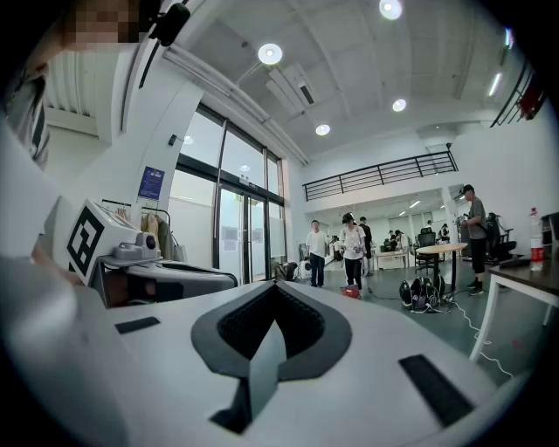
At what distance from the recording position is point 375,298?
1.820 metres

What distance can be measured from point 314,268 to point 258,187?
8.663 feet

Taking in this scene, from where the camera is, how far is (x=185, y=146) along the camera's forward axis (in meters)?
2.164

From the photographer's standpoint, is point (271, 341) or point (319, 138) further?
point (319, 138)

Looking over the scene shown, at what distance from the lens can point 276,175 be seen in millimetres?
4770

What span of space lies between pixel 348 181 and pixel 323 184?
1.009 metres

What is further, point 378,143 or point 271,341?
point 378,143

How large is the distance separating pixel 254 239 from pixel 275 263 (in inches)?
44.82

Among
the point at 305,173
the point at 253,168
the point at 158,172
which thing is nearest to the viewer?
the point at 158,172

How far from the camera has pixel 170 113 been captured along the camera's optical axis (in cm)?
158.1

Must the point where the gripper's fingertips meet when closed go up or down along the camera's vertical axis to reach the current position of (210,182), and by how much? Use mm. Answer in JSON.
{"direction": "up", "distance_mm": 820}

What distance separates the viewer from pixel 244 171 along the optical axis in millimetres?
3422

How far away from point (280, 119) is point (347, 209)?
447.8 centimetres

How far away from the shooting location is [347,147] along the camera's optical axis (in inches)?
189.60

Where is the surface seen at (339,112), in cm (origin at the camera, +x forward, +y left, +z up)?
(392.9, -244.5, 408.6)

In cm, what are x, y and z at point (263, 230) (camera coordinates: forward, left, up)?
(374.6, 34.6, -31.9)

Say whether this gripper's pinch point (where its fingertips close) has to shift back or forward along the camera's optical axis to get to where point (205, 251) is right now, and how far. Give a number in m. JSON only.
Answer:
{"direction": "forward", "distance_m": 2.190}

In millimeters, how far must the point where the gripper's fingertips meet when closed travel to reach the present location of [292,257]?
4442

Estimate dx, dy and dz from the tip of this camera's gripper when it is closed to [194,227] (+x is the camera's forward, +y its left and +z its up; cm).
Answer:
(209.5, 148.1, -10.4)

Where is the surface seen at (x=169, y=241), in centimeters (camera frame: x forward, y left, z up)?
(129.7, 123.8, -26.5)

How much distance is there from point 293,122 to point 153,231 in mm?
5538

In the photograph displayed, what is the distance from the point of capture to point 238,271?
2.865m

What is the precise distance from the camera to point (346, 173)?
15.389 ft

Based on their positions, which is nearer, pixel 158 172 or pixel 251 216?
pixel 158 172

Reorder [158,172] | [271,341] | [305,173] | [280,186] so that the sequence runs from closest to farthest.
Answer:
[271,341] < [158,172] < [280,186] < [305,173]

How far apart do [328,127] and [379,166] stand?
2356mm

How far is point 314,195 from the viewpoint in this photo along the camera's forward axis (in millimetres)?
5442
